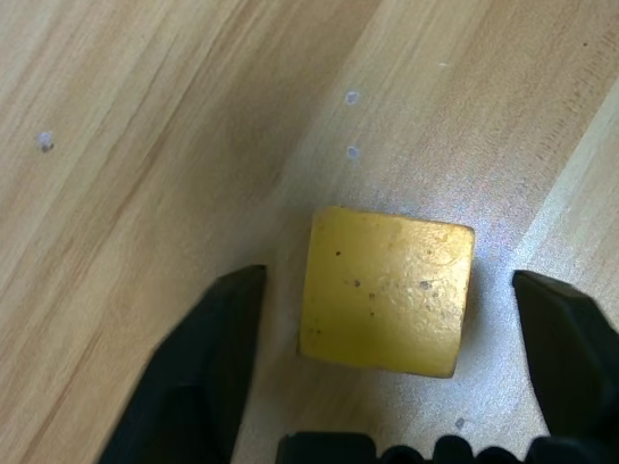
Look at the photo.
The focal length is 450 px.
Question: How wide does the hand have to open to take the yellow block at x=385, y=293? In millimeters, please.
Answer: roughly 38 millimeters

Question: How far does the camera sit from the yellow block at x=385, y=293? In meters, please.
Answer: roughly 0.104 meters

